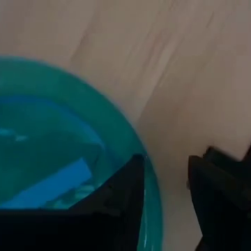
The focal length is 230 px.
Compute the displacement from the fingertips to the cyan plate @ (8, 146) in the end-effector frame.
8.4 centimetres to the left, 0.6 centimetres up and 1.0 centimetres forward
